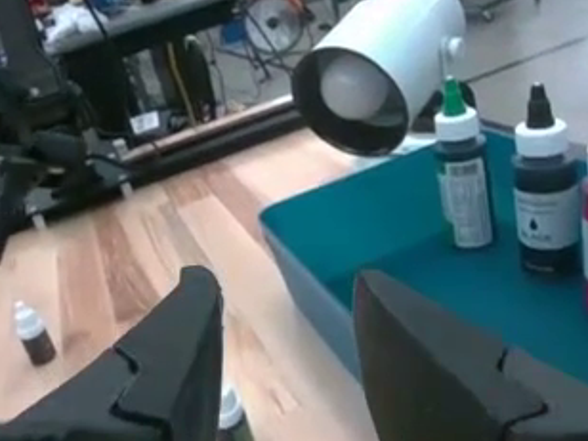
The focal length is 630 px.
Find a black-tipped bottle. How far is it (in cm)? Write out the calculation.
Pixel: (546, 172)
Endpoints: (536, 84), (554, 274)
Span in the image = √((554 − 536)² + (274 − 84)²) = 191 px
True span ≈ 11.7 cm
Distance from the camera = focal length × true span ÷ span in the image = 630 × 11.7 ÷ 191 = 38.6 cm
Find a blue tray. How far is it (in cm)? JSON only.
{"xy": [365, 222], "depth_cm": 45.7}
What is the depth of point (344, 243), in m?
0.455
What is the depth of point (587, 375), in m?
0.310
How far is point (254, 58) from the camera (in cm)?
453.3
